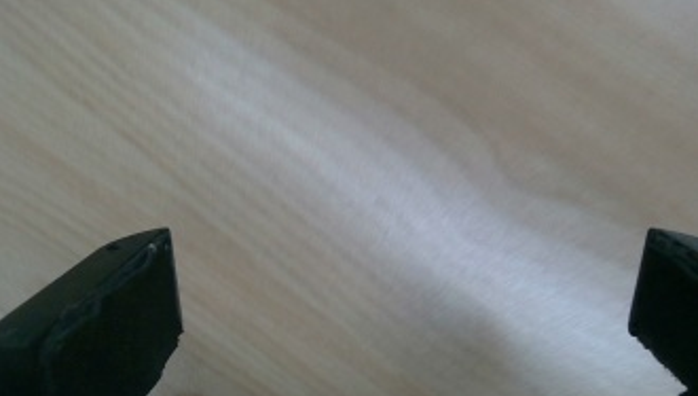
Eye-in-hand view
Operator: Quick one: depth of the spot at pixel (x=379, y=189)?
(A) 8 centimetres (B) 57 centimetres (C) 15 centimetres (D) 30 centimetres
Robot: C
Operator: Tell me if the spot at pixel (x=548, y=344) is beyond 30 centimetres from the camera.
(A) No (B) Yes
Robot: A
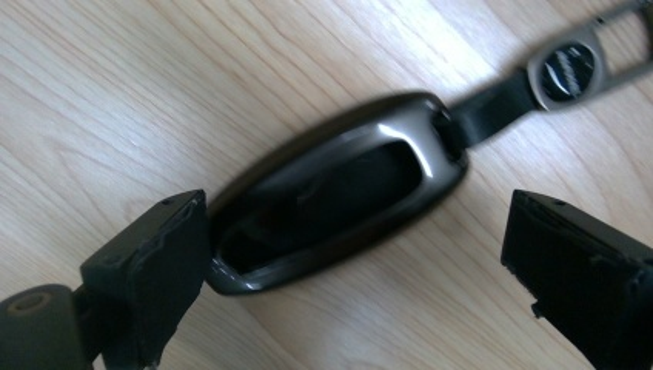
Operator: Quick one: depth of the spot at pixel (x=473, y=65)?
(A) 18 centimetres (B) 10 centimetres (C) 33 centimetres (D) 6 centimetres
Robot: B
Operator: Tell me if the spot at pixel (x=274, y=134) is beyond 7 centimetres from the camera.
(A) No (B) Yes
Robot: B
